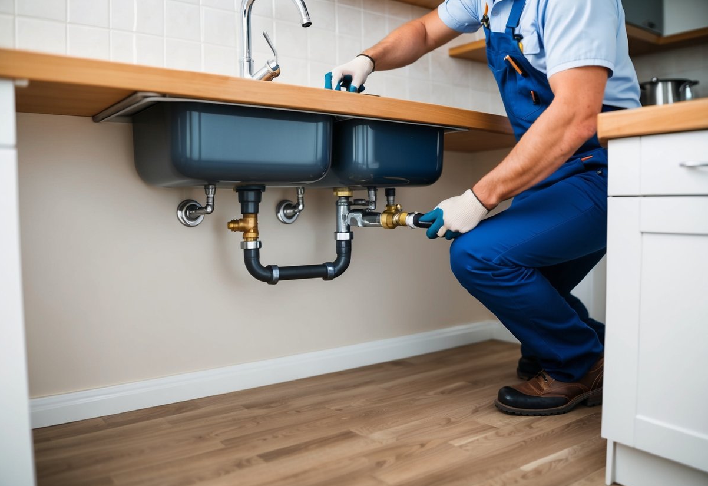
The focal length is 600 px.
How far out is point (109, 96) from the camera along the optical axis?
1188mm

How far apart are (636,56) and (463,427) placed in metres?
1.87

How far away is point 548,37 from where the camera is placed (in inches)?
52.6

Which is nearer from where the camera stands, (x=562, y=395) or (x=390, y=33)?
(x=562, y=395)

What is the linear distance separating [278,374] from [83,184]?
0.78 meters

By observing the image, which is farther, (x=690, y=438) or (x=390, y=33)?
(x=390, y=33)

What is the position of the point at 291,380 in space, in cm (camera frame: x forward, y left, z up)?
(186, 19, -42)

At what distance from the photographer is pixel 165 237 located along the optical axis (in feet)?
5.34

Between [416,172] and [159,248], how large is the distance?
2.36 ft

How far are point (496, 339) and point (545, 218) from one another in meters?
1.10

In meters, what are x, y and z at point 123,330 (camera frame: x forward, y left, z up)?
(1.58, 0.60, -0.23)

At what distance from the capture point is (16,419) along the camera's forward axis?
0.92 m

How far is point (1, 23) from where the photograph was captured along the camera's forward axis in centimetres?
137

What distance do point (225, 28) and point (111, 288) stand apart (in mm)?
784

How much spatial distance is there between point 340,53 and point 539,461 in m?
1.36

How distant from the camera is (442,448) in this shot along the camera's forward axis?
131 centimetres

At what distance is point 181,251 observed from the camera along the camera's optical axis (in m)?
1.66

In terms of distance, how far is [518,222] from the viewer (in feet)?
4.77

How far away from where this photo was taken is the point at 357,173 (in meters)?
1.54

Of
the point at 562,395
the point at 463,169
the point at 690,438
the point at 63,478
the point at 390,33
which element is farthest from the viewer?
the point at 463,169

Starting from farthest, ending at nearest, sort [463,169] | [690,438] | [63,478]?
1. [463,169]
2. [63,478]
3. [690,438]

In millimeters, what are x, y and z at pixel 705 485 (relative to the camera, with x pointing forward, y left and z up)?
(1020, -593, -410)
